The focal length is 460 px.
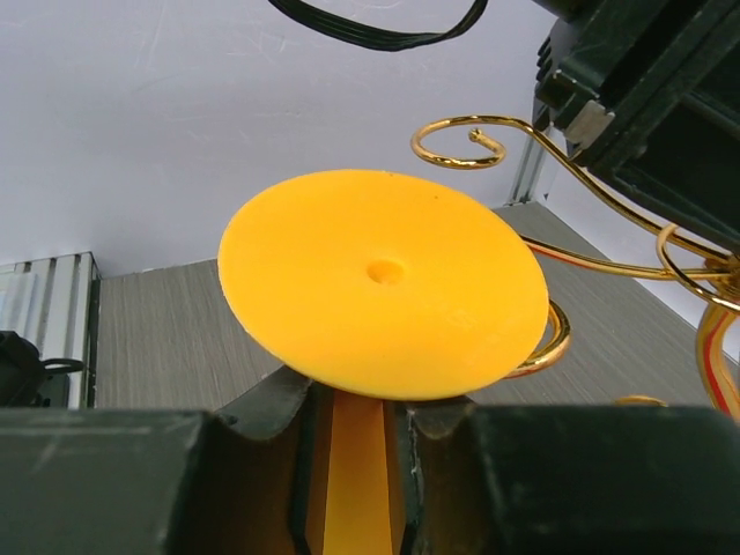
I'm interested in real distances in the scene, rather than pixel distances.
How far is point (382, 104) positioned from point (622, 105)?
58.9 cm

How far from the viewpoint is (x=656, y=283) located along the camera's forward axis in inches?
24.97

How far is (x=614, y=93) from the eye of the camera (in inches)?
3.98

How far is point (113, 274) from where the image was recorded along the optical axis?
66.6cm

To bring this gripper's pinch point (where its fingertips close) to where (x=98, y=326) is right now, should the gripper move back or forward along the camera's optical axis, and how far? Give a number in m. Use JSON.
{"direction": "forward", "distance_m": 0.384}

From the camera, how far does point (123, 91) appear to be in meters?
0.52

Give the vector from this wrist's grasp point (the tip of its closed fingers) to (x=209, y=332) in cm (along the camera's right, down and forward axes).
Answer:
(-18.0, 4.1, 38.7)

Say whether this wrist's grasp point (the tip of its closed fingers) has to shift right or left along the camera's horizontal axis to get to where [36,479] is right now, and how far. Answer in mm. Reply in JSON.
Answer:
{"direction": "left", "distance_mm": 21}

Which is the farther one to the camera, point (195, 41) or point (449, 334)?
point (195, 41)

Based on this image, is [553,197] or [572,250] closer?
[572,250]

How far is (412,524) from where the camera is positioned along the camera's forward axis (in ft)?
0.20

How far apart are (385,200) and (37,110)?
0.56 metres

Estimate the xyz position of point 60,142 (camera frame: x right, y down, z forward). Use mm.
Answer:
(-359, -166, 532)

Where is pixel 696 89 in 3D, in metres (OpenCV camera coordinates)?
(0.073, -0.042, 0.098)

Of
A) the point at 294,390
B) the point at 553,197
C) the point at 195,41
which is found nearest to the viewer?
the point at 294,390

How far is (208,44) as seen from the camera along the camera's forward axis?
52.2 cm

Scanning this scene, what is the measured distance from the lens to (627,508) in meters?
0.03

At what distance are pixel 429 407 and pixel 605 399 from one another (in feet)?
1.63

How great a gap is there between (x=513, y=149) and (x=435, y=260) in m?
0.76

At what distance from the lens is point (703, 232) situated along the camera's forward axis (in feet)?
0.40

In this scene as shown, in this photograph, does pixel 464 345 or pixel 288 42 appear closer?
pixel 464 345

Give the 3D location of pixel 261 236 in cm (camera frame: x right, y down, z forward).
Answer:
(-2.4, -1.1, 10.6)

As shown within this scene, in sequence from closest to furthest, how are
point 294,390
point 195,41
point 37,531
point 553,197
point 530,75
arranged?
point 37,531, point 294,390, point 195,41, point 530,75, point 553,197

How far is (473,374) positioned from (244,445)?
0.175ft

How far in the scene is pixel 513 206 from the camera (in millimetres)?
792

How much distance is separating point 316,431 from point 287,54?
0.58 meters

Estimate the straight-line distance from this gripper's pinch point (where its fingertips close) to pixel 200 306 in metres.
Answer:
0.46
